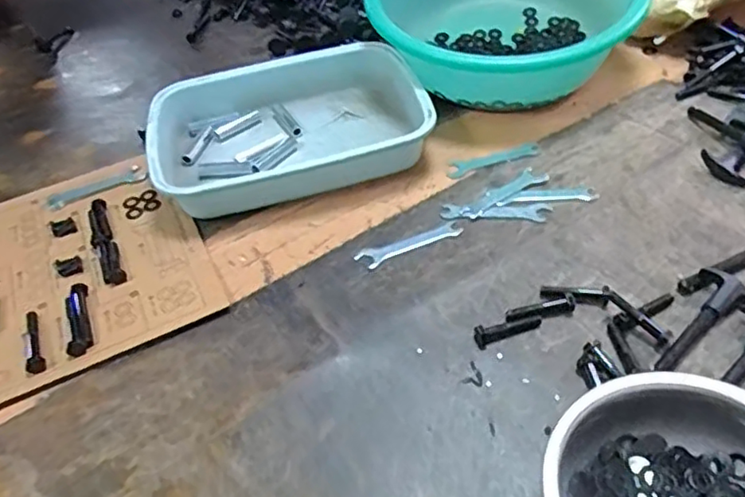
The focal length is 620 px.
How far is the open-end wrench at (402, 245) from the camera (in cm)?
62.7
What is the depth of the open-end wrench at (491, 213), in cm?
64.4
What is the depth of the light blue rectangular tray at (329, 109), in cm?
74.0
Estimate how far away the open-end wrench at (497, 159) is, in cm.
70.7
